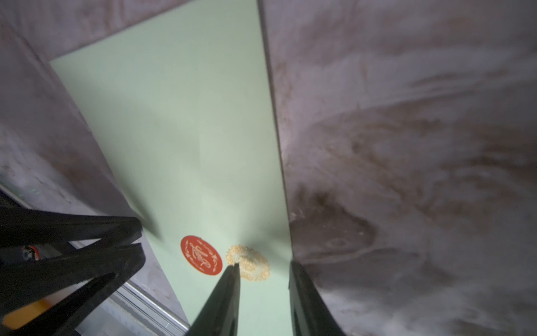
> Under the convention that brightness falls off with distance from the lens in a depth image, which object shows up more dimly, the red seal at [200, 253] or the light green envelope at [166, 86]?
the red seal
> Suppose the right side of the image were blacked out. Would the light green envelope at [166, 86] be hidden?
no
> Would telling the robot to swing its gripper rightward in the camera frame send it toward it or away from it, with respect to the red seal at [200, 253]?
away from it
